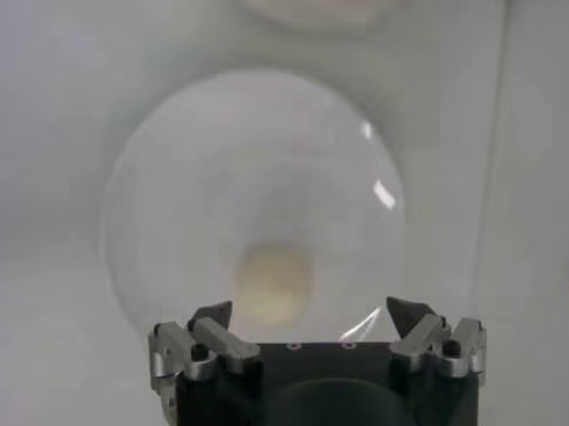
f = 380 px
What depth does the camera see the surface at (130, 90) at? (Unit: millimetres) Answer in JSON.
Answer:
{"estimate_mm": 350}
The surface at (132, 146) or the surface at (489, 109), which one's closer? Answer in JSON.
Answer:
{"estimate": "surface at (132, 146)"}
Give me the depth of the surface at (26, 295). (Unit: millimetres) Answer in JSON.
Answer:
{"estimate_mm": 325}
What's the camera's distance to the surface at (290, 19)? (Unit: millimetres) Answer in JSON.
Answer:
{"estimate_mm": 399}
What distance is the surface at (116, 382) from the camera at? (Unit: millimetres) Answer in JSON.
Answer:
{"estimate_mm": 352}
does the surface at (232, 141) sit further than 800 mm away from the lens
Answer in JSON.
Answer:
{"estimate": false}
